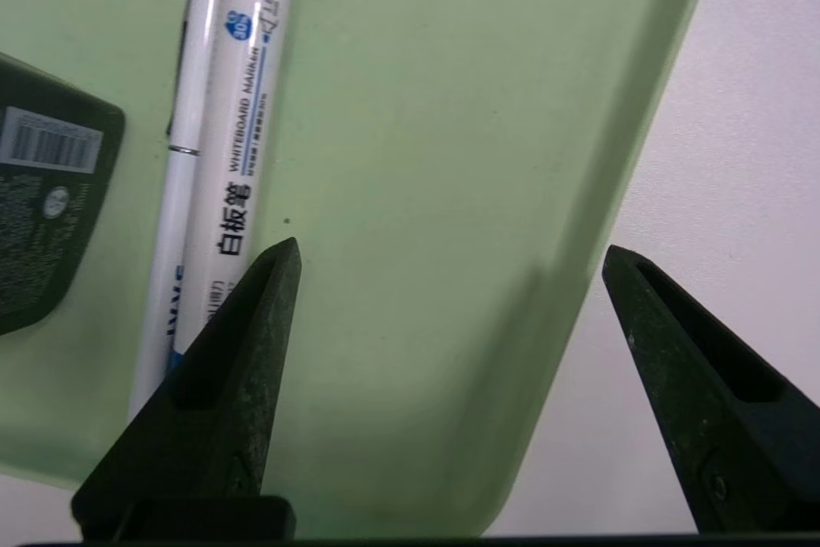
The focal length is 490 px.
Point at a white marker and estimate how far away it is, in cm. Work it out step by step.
Position in the image: (235, 152)
Edge pixels: (198, 172), (258, 181)
Span in the image = sqrt((258 - 198)^2 + (181 - 172)^2) = 61 px
Actual span ≈ 1.5 cm
Distance = focal length * actual span / span in the image = 490 * 1.5 / 61 = 12.0 cm
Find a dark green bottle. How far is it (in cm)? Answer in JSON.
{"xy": [6, 197], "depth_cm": 9.7}
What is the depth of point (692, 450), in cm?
8.7
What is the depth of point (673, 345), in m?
0.093
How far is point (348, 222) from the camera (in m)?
0.140
